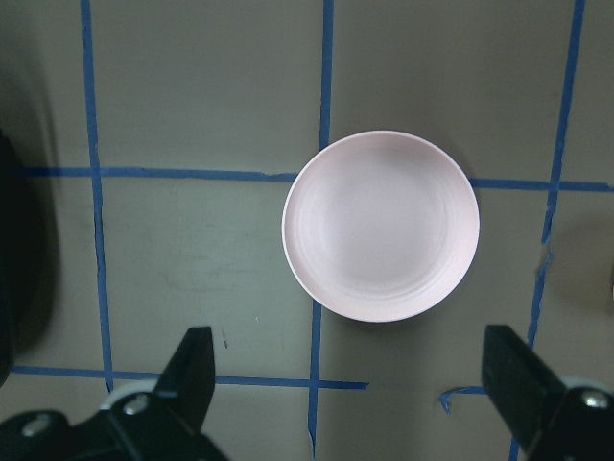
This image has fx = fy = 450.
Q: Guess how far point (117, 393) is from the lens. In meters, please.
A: 0.523 meters
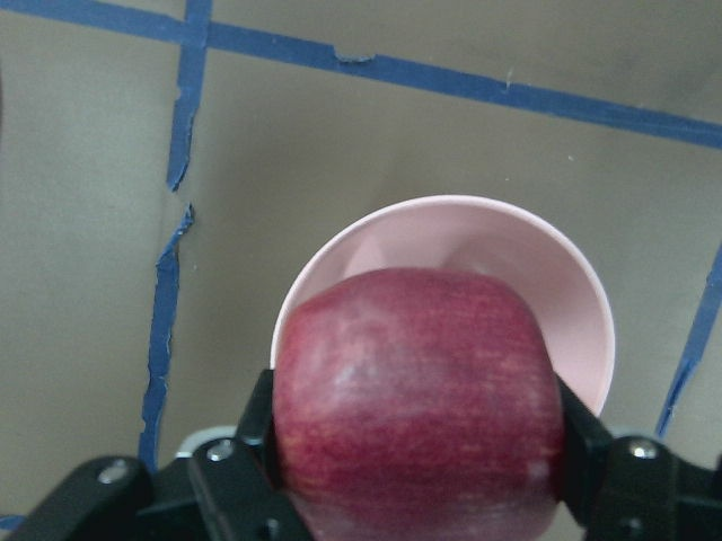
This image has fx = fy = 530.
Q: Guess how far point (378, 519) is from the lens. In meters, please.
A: 0.121 meters
